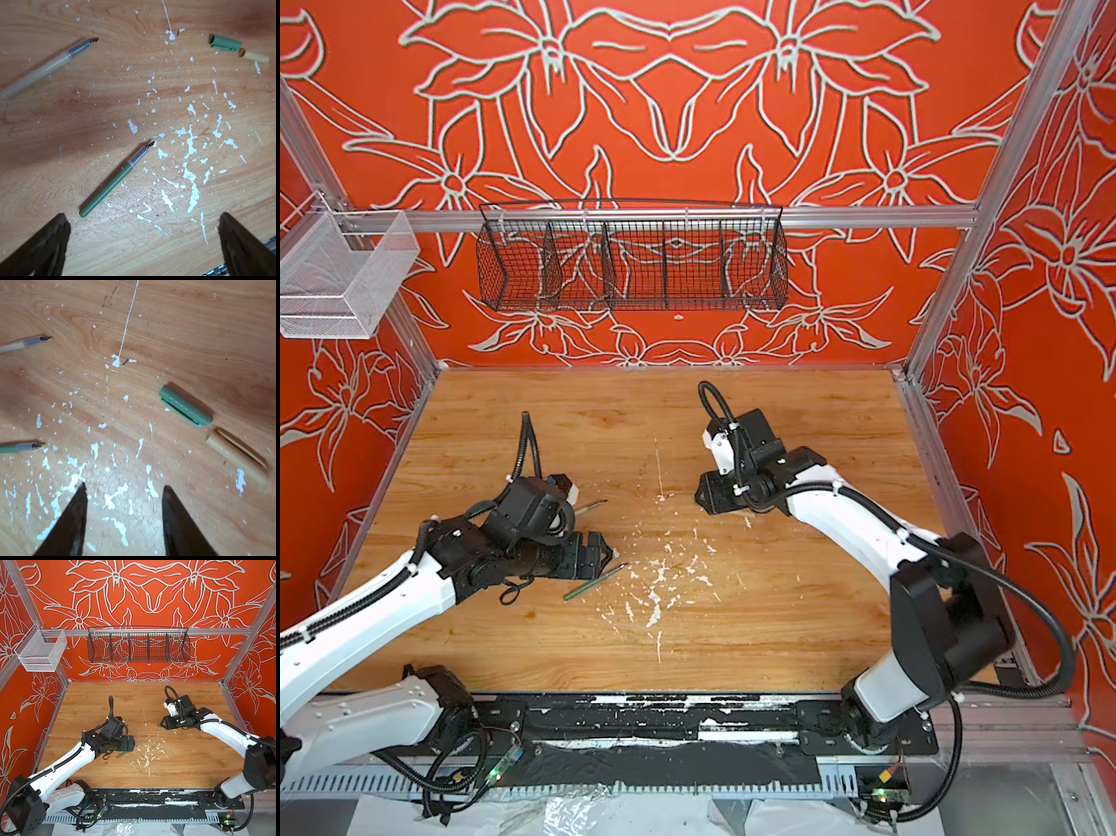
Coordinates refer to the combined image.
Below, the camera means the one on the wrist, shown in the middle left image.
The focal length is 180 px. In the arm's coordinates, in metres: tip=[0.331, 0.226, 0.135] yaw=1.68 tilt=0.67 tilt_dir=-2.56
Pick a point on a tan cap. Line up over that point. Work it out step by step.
Tan cap: pixel (236, 452)
Spot straight below the gripper: (161, 454)
Gap right in the picture ≈ 0.073 m
Gap up in the picture ≈ 0.007 m
Picture right, in the arm's axes = (cos(yaw), sin(yaw)) = (cos(1.68), sin(1.68)) = (-0.109, 0.994)
Picture up, in the arm's axes = (-sin(yaw), cos(yaw)) = (-0.994, -0.109)
Move = gap right × picture right + gap up × picture up = 0.073 × (-0.109, 0.994) + 0.007 × (-0.994, -0.109) = (-0.015, 0.072) m
Goal = tip + move = (0.331, 0.226) + (-0.015, 0.072) = (0.316, 0.298) m
Distance to move = √((-0.015)² + 0.072²) = 0.074 m
Already lined up (within 0.02 m)? 0.074 ≥ 0.02, so no
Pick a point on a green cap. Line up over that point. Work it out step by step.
Green cap: pixel (185, 405)
Spot straight below the gripper: (161, 454)
Gap right in the picture ≈ 0.028 m
Gap up in the picture ≈ 0.049 m
Picture right, in the arm's axes = (cos(yaw), sin(yaw)) = (cos(1.68), sin(1.68)) = (-0.109, 0.994)
Picture up, in the arm's axes = (-sin(yaw), cos(yaw)) = (-0.994, -0.109)
Move = gap right × picture right + gap up × picture up = 0.028 × (-0.109, 0.994) + 0.049 × (-0.994, -0.109) = (-0.052, 0.022) m
Goal = tip + move = (0.331, 0.226) + (-0.052, 0.022) = (0.279, 0.248) m
Distance to move = √((-0.052)² + 0.022²) = 0.056 m
Already lined up (within 0.02 m)? 0.056 ≥ 0.02, so no
